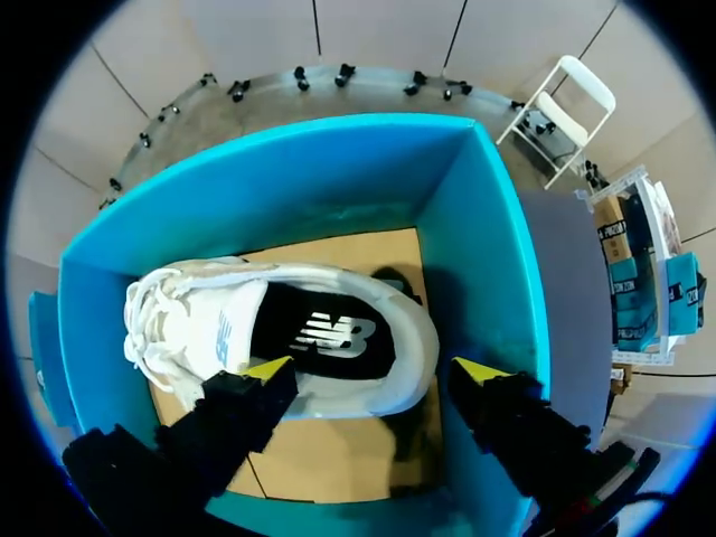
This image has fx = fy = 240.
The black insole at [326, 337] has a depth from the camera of 16 centimetres.
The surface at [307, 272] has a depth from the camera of 12 centimetres.
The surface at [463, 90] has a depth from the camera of 122 centimetres.
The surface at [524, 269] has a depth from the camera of 8 centimetres.
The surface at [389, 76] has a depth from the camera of 125 centimetres.
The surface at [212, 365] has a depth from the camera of 9 centimetres.
